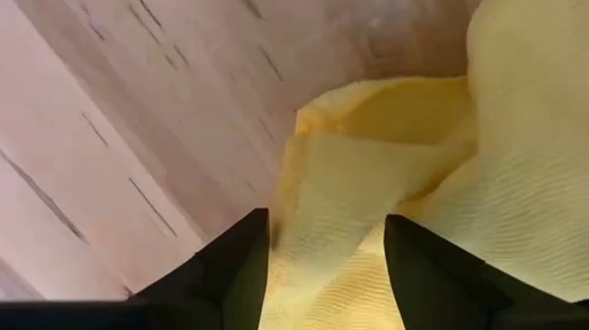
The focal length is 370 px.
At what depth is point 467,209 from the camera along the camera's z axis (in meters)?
0.107

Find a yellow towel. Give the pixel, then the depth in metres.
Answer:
(477,172), 0.106 metres

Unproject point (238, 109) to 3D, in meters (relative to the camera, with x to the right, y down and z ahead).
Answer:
(-0.021, -0.021, 0.138)

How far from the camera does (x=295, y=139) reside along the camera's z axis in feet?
0.417

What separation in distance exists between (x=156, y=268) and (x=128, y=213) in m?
0.030

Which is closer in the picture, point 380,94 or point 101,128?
point 380,94

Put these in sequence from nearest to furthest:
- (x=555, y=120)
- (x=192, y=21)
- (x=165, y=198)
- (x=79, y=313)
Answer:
(x=79, y=313)
(x=555, y=120)
(x=192, y=21)
(x=165, y=198)

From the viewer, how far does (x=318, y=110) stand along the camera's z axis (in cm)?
12.4

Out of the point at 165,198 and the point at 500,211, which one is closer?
the point at 500,211

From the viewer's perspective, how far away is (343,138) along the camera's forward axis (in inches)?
4.41

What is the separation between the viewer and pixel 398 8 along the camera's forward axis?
122 millimetres

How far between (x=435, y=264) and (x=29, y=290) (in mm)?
189

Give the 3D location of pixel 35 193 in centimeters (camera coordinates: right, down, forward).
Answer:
(-10.9, 1.2, 15.4)

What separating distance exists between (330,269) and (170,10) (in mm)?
102

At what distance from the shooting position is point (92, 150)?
146 mm

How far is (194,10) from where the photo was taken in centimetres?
12.4

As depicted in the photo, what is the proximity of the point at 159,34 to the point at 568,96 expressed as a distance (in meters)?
0.127

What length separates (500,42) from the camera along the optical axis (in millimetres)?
99
